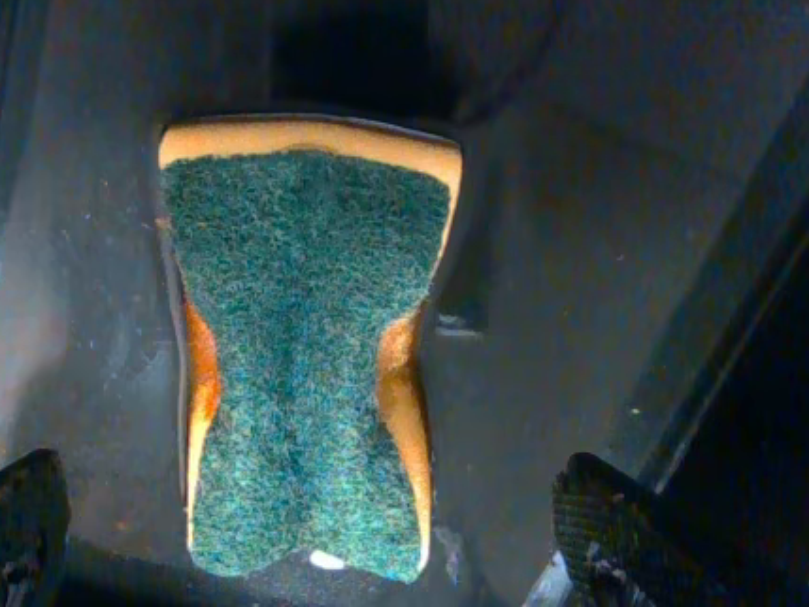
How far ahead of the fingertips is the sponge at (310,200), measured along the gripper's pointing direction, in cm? Close to 3.2cm.
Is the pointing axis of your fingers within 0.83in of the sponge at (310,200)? No.
